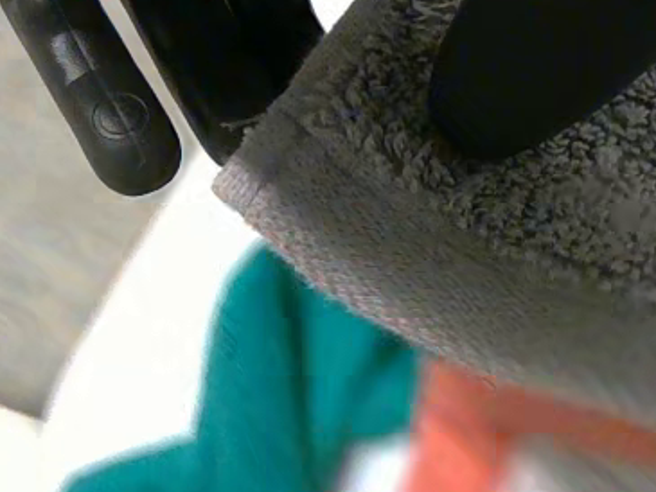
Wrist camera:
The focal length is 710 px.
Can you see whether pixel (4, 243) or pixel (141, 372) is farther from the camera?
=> Pixel (4, 243).
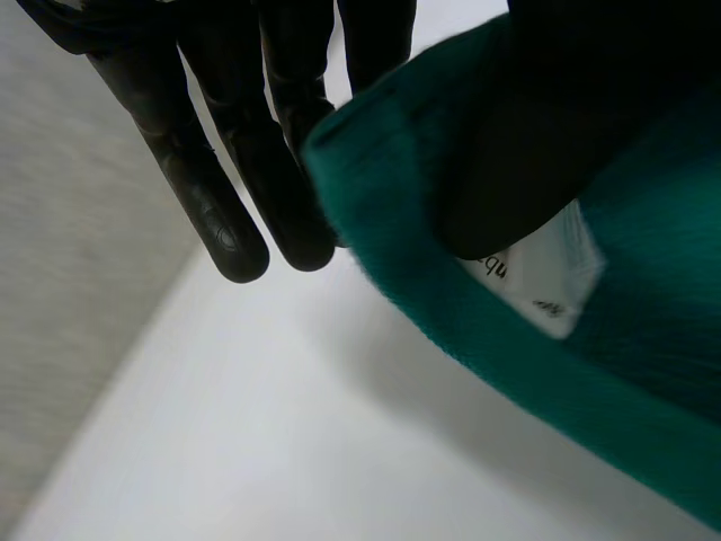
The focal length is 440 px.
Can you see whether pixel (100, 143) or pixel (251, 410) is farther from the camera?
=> Pixel (100, 143).
